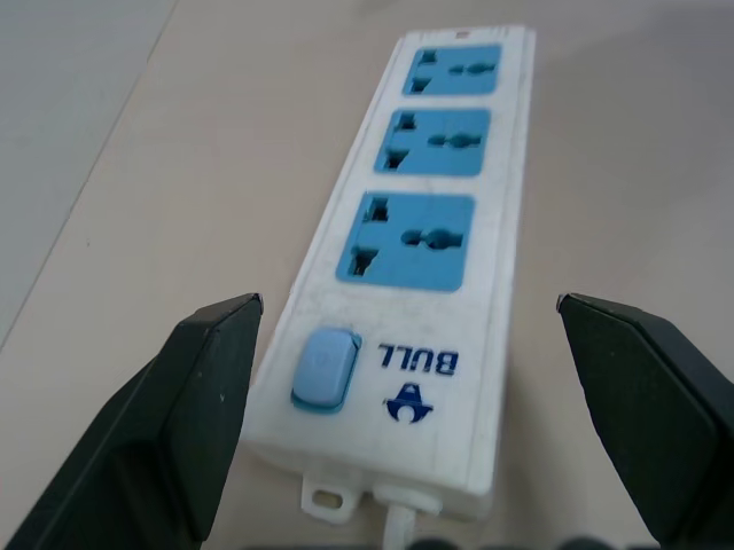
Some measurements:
[INFO] measured depth of the surface at (608, 435): 84 millimeters.
[INFO] camera range to the surface at (575, 316): 96 millimeters.
[INFO] camera-to-surface at (297, 368) distance: 105 millimeters.
[INFO] camera distance the surface at (241, 260) minus the surface at (179, 360): 94 millimeters.
[INFO] depth to the surface at (497, 146): 138 millimeters.
[INFO] estimated 3D distance, the surface at (497, 146) to the surface at (297, 368): 89 millimeters.
[INFO] viewer distance to the surface at (662, 368): 67 millimeters.
